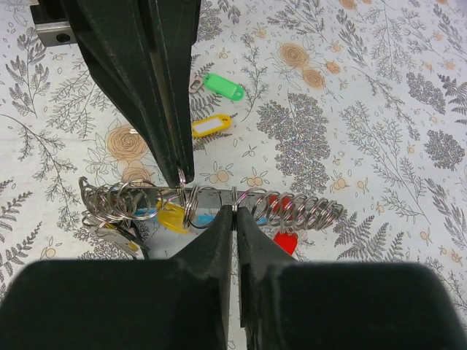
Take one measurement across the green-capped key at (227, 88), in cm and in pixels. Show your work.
True size ≈ 4.6 cm
Endpoints: (204, 78), (242, 95)
Size in pixels = √((242 − 204)² + (95 − 78)²) = 42 px
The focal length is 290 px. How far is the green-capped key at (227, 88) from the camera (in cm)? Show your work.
Depth = focal length × true size / size in pixels = 290 × 4.6 / 42 = 31.8 cm
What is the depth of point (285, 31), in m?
0.379
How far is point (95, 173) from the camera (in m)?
0.259
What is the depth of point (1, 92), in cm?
26.7
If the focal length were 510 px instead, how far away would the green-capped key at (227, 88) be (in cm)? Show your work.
Depth = focal length × true size / size in pixels = 510 × 4.6 / 42 = 55.9 cm
